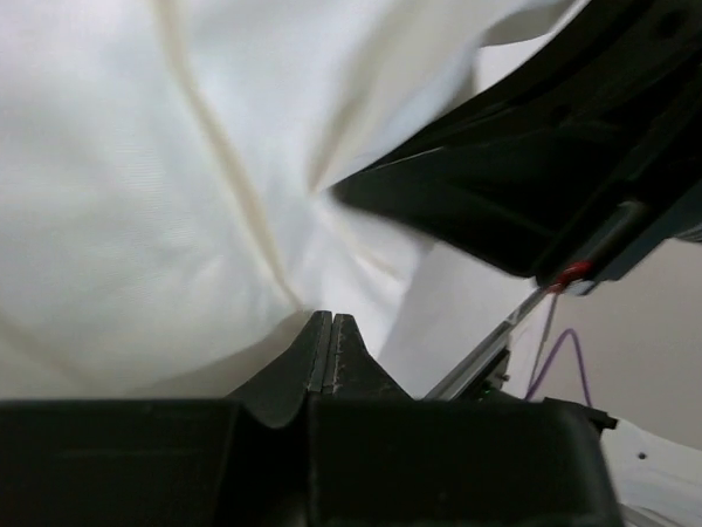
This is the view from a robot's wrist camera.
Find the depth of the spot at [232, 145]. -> about 145 mm
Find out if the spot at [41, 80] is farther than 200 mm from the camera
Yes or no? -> no
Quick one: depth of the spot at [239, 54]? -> about 138 mm
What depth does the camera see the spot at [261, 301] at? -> about 170 mm
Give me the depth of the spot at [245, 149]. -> about 149 mm
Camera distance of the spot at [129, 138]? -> about 119 mm
